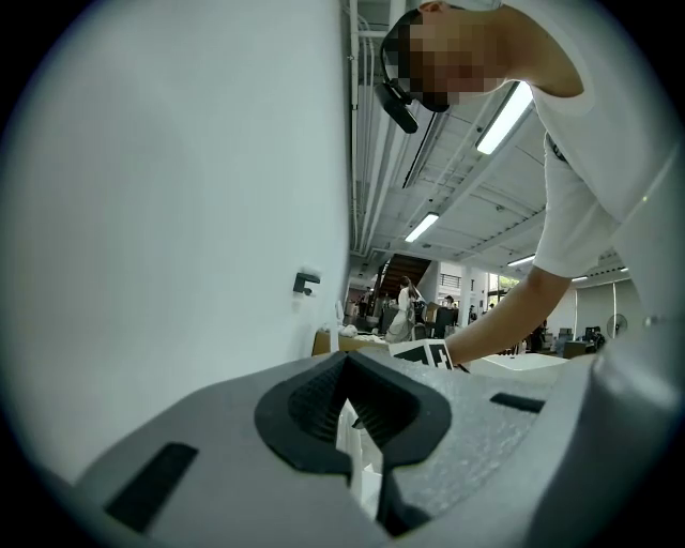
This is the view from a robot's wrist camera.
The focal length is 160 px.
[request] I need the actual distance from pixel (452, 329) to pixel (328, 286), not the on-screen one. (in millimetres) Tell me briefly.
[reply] 3710mm
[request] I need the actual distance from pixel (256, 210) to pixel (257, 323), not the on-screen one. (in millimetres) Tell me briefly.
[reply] 377mm
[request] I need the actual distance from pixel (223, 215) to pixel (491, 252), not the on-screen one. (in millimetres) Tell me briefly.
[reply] 5062mm
